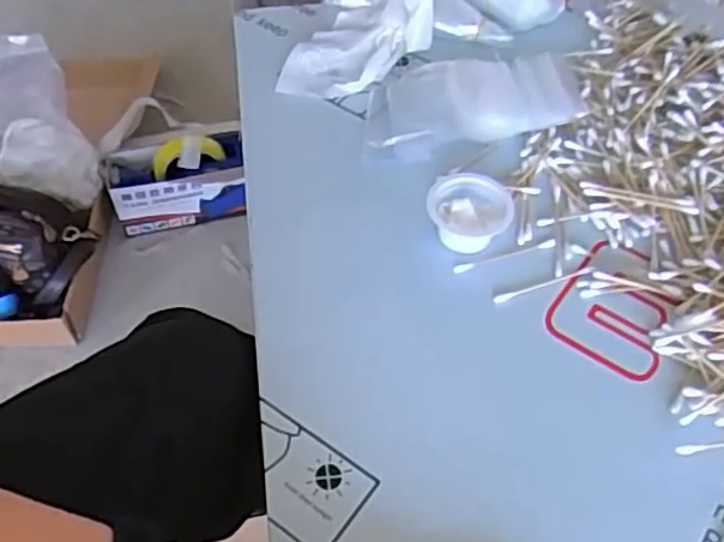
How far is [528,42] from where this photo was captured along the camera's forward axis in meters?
0.610

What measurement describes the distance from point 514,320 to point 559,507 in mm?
115

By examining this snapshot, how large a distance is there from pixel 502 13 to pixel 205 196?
22.55 inches

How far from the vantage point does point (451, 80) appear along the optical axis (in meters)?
0.534

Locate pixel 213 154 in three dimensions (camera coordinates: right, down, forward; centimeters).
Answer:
(-20.9, -16.5, 102.2)

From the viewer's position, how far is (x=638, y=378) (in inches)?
16.55

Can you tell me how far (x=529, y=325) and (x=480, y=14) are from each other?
0.952 ft

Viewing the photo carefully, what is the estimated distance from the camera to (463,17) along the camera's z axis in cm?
59.2

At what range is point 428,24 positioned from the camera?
562 millimetres

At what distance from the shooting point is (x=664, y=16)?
55.4cm

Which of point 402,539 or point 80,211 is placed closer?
point 402,539

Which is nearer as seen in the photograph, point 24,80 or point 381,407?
point 381,407

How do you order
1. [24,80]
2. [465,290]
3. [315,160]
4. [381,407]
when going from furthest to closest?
1. [24,80]
2. [315,160]
3. [465,290]
4. [381,407]

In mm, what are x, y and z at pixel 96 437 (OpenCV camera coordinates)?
(-140, 88, 381)

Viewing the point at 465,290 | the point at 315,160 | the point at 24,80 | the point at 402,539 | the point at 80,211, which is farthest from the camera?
the point at 80,211

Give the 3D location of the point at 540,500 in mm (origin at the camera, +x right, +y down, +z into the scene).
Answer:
(93, 119, 376)

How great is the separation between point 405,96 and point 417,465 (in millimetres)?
279

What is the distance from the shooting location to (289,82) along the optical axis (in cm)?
56.6

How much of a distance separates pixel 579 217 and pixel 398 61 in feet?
0.659

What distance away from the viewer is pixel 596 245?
476mm

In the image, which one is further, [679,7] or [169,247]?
[169,247]

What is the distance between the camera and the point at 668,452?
0.388 m

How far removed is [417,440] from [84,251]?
66.2 cm
